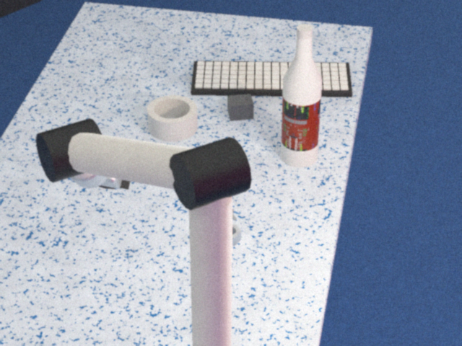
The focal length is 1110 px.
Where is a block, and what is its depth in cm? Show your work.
Position in the image: (240, 107)
Edges: (227, 108), (253, 106)
Apparent span = √((253 - 227)² + (108 - 106)²) = 26 px
True span ≈ 5.6 cm
Distance from the camera = focal length · true span / apparent span = 1110 · 5.6 / 26 = 239.1 cm
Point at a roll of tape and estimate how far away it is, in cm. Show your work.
Position in the image: (175, 125)
Edges: (148, 119), (196, 117)
Apparent span = √((196 - 148)² + (119 - 117)²) = 48 px
True span ≈ 10.1 cm
Distance from the camera = focal length · true span / apparent span = 1110 · 10.1 / 48 = 233.6 cm
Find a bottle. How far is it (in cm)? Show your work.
Position in the image: (301, 104)
Edges: (282, 94), (320, 96)
Apparent span = √((320 - 282)² + (96 - 94)²) = 38 px
True span ≈ 7.5 cm
Distance from the camera = focal length · true span / apparent span = 1110 · 7.5 / 38 = 219.1 cm
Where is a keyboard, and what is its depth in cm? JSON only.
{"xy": [263, 78], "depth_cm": 248.7}
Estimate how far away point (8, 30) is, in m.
4.425
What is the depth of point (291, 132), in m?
2.194
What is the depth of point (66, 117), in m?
2.388
